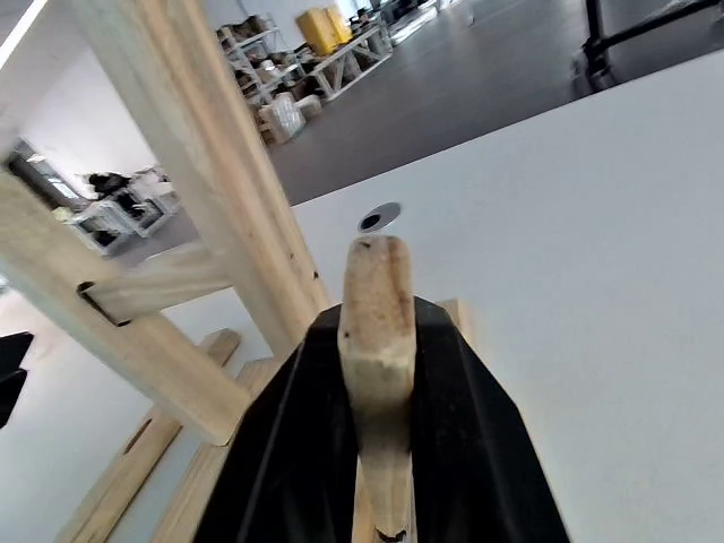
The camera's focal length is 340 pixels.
Q1. What's the distance to the short wooden bar at (379, 341) from the camera position? Round it.
A1. ~6cm.

Q2. What's the distance to the spot at (548, 148) from the camera position? Round it.
A2. ~32cm.

Q3. What's the distance to the spot at (109, 348) from the camera position? Round it.
A3. ~18cm.

Q4. What's the distance to the spot at (429, 172) from the camera position? Round it.
A4. ~41cm.

Q5. What's the distance to the spot at (214, 402) from the camera position? Round it.
A5. ~23cm.

Q6. What's the distance to the spot at (475, 325) from the camera position? Round it.
A6. ~23cm.

Q7. is the spot at (358, 284) behind the spot at (587, 434) depth-wise
A7. No.

